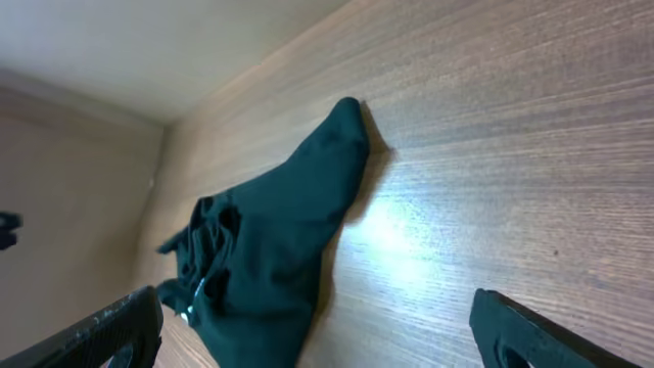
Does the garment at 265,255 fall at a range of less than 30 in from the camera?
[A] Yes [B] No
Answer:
A
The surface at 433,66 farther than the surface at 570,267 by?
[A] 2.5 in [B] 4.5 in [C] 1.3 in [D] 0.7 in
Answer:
B
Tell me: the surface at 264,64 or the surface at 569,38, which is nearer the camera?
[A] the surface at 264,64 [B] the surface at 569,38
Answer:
B
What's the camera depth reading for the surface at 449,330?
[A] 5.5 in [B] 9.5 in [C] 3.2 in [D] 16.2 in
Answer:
B
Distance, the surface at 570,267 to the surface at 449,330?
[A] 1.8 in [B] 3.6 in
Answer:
B
